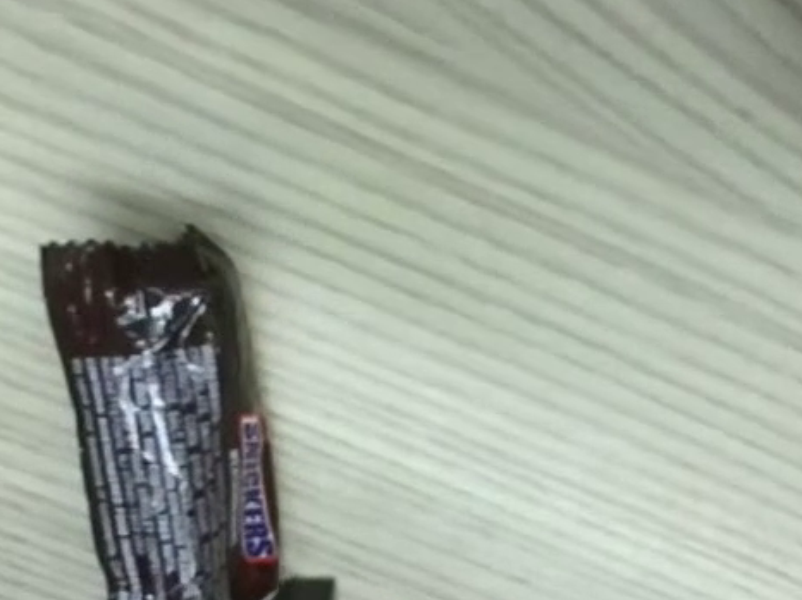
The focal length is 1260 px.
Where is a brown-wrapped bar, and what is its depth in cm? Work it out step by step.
Position in the image: (143, 298)
Opposite edges: (86, 487), (269, 454)
Size in pixels = √((269 - 86)² + (487 - 454)²) = 186 px
Actual size ≈ 3.4 cm
Distance from the camera = focal length × actual size / size in pixels = 1260 × 3.4 / 186 = 23.0 cm
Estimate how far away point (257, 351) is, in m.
0.240
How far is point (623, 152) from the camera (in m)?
0.232
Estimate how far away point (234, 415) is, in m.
0.221
